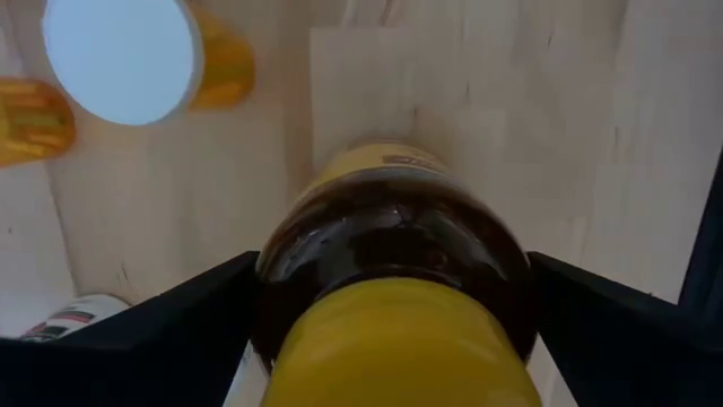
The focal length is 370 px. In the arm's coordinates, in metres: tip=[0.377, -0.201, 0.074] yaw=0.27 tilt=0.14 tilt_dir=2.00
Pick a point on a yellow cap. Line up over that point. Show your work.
Yellow cap: at (395, 344)
Going straight down, the gripper lands at: (387, 208)
Gap right in the picture ≈ -0.003 m
Gap up in the picture ≈ 0.010 m, after correcting for the viewing angle (in raw pixels, the point is below the landing spot)
Picture right, in the arm's axes = (cos(yaw), sin(yaw)) = (cos(0.27), sin(0.27)) = (0.964, 0.267)
Picture up, in the arm's axes = (-sin(yaw), cos(yaw)) = (-0.267, 0.964)
Move = gap right × picture right + gap up × picture up = -0.003 × (0.964, 0.267) + 0.010 × (-0.267, 0.964) = (-0.006, 0.009) m
New position = tip + move = (0.377, -0.201) + (-0.006, 0.009) = (0.371, -0.192) m
Length of the move = √((-0.006)² + 0.009²) = 0.011 m
Lined up before the move (within 0.02 m)? 0.011 < 0.02, so yes
